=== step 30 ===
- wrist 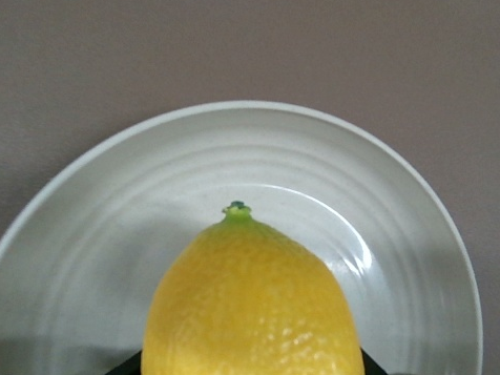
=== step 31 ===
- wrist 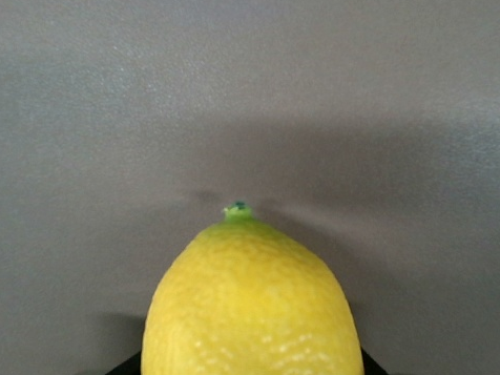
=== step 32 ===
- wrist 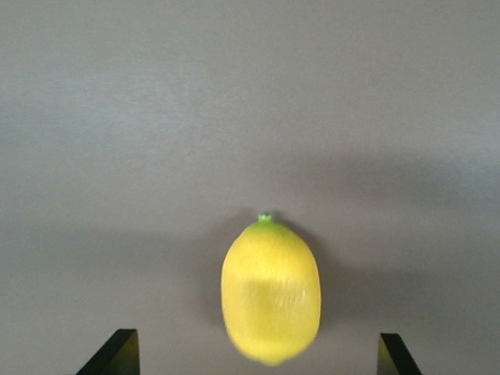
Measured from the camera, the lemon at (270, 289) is 23.1 cm away.
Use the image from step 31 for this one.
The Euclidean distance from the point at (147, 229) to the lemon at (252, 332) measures 7.0 cm.
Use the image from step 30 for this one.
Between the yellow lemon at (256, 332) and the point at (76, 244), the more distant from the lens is the point at (76, 244).
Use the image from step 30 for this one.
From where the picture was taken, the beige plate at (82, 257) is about 15.0 cm away.
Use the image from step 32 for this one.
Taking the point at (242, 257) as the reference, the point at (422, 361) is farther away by 4.2 cm.
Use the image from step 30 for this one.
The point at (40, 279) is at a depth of 14.3 cm.
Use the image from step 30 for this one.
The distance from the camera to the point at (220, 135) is 15.7 cm.
